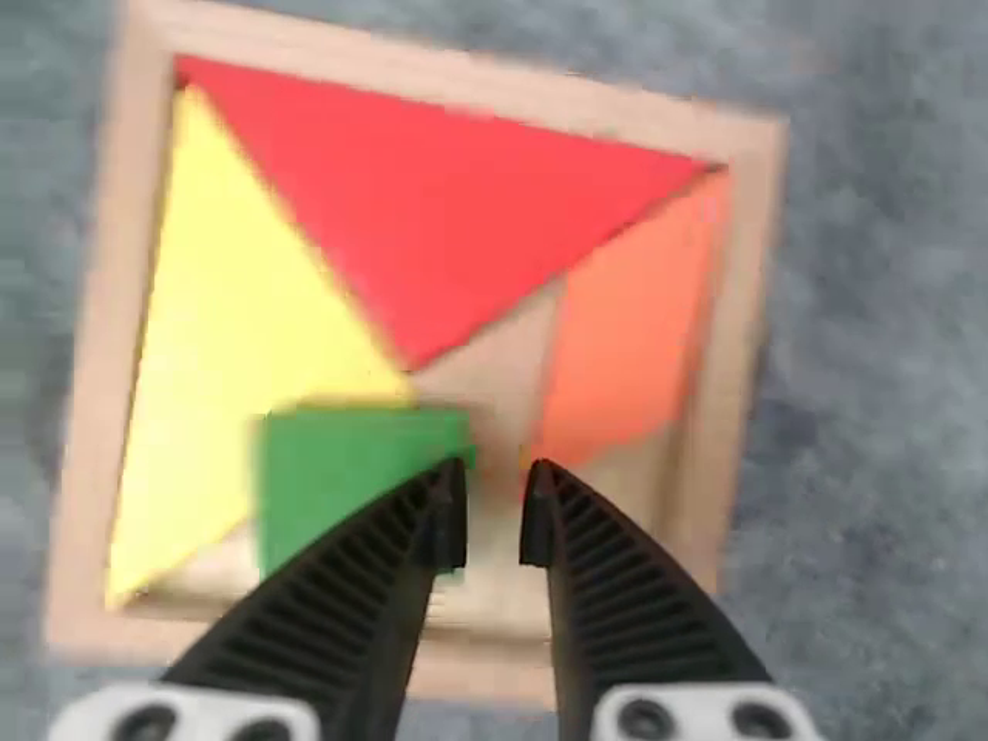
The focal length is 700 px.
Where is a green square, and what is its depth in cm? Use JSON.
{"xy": [340, 470], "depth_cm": 12.9}
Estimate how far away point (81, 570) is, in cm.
13.0
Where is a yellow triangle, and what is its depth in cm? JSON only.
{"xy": [232, 323], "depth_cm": 13.1}
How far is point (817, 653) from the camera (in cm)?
15.2
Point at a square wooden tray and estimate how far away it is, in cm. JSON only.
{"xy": [741, 357], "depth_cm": 13.8}
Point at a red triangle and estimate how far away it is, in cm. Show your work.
Pixel: (446, 186)
Opposite edges: (394, 352), (445, 108)
Apparent size = √((445 - 394)² + (352 - 108)²) = 249 px
True size ≈ 4.6 cm
Depth = focal length × true size / apparent size = 700 × 4.6 / 249 = 12.9 cm
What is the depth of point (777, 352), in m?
0.146
